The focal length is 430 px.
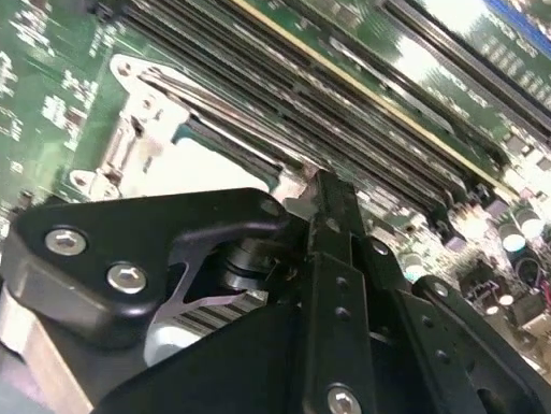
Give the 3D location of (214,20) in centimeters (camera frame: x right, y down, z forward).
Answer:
(-2.0, -6.0, 14.1)

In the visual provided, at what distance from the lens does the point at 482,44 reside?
0.135 meters

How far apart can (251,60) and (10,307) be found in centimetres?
10.6

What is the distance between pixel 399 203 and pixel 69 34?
13.8 cm

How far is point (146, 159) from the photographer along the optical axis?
0.169 meters

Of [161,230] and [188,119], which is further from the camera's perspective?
[188,119]

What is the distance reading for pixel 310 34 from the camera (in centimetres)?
13.8

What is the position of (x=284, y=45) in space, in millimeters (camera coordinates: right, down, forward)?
(3, -53, 142)

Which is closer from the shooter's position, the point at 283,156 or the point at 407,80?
the point at 407,80

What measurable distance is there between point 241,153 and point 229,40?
0.040 metres

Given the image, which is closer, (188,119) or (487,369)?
(487,369)

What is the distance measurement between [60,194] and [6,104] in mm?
42

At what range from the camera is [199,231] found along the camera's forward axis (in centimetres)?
9.2

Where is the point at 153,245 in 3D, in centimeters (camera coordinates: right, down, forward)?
(-2.3, 0.7, 8.1)

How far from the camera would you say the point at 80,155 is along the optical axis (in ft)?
0.592

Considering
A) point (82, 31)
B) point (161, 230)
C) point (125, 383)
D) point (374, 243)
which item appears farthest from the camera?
point (82, 31)

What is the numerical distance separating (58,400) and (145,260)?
25mm

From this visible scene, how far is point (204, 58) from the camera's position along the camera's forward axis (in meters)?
0.148

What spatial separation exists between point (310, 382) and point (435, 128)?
0.115 m

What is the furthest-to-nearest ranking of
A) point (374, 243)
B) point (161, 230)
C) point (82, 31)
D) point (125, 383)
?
point (82, 31) > point (374, 243) > point (161, 230) > point (125, 383)

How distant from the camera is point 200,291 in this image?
0.105 m

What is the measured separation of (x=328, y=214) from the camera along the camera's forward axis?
128 millimetres

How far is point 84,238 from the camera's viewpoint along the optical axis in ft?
0.248
